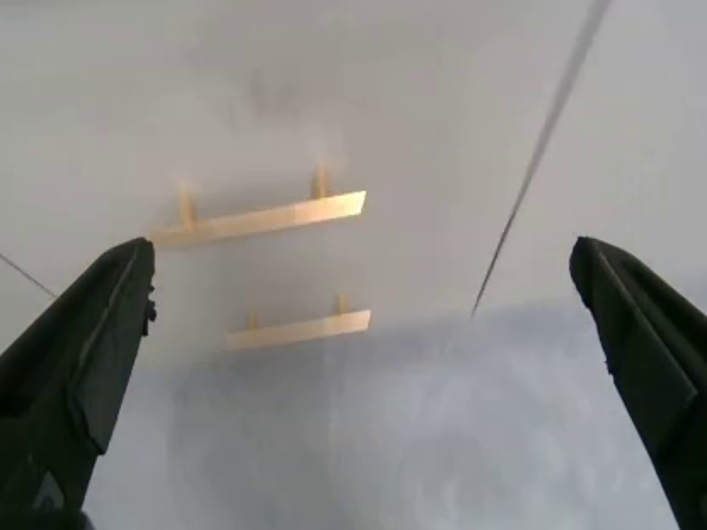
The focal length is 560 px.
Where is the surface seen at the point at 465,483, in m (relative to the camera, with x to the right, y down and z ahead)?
(0.141, 0.275, 0.712)

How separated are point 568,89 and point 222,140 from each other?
0.248 metres

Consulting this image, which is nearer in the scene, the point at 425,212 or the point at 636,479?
the point at 425,212

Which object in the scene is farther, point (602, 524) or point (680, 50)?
point (602, 524)

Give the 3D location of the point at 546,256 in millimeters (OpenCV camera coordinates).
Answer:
(224, -10, 664)

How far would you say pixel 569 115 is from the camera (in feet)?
1.424

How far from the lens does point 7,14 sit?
262 mm

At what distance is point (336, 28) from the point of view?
1.040 feet

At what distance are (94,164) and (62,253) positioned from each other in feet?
0.408

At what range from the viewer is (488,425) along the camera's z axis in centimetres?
73.4

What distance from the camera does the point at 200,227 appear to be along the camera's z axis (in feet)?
1.486

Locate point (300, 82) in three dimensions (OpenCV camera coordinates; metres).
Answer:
(-0.033, -0.114, 0.345)

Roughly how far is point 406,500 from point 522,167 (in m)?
0.446

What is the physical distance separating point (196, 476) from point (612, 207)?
0.592 meters

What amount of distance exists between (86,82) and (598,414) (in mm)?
697

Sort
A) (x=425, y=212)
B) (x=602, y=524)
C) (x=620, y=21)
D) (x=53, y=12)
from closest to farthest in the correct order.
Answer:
(x=53, y=12) → (x=620, y=21) → (x=425, y=212) → (x=602, y=524)

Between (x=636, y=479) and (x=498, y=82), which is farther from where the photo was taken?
(x=636, y=479)

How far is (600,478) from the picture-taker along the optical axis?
712mm

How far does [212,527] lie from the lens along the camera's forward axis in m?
0.698

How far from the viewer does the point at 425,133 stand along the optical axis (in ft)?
1.360

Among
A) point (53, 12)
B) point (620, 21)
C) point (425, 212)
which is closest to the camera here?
point (53, 12)

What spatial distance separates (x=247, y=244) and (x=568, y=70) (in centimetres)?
29.2

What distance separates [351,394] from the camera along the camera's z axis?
29.48 inches
